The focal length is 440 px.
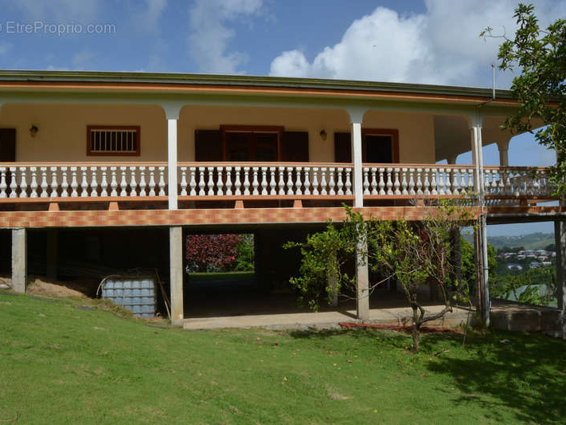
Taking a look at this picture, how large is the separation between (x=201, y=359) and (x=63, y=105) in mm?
7305

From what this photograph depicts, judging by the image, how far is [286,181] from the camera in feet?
36.6

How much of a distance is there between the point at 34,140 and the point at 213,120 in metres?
4.06

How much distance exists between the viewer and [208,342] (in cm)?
708

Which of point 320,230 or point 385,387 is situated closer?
point 385,387

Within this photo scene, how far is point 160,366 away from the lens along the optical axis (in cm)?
536

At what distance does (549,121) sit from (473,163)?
204cm

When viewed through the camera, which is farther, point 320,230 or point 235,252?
point 235,252

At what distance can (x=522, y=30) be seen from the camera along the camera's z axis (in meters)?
7.68

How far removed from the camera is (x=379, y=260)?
703 cm

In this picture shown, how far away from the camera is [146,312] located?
8.69m

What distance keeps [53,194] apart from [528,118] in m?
8.77

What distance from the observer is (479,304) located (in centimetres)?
932

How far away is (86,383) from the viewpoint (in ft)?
14.3

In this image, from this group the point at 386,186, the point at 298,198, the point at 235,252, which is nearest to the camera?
the point at 298,198

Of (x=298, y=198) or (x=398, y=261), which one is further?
(x=298, y=198)

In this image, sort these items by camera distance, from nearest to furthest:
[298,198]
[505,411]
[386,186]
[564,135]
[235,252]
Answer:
[505,411] → [564,135] → [298,198] → [386,186] → [235,252]

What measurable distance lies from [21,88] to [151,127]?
285cm

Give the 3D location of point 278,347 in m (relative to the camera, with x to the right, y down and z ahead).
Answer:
(-0.08, 2.20, 7.24)

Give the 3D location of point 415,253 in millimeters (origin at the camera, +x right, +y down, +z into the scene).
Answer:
(2139, 652, 7056)

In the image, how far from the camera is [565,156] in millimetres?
7690

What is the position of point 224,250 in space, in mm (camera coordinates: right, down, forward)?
(-3486, 2267, 26375)

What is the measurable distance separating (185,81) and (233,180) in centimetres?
305
